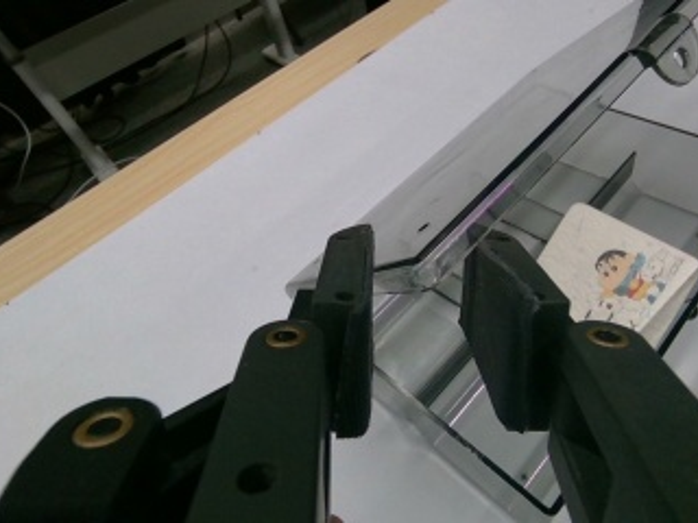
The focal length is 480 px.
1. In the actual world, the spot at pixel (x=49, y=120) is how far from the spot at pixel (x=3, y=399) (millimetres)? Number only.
1768
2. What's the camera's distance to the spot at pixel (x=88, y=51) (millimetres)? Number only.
1331
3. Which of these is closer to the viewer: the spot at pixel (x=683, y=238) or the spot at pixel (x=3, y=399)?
spot at pixel (x=683, y=238)
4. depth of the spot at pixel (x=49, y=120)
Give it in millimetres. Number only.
1707
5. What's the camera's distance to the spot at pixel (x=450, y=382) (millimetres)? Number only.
204
